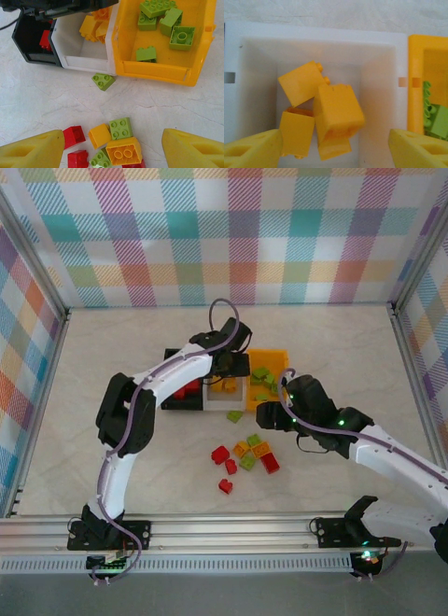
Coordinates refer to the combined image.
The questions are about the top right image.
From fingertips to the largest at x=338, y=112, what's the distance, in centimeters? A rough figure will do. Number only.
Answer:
2
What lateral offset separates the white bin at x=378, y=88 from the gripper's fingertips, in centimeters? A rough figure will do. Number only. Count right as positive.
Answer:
4
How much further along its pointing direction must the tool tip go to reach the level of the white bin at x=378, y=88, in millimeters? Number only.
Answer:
40
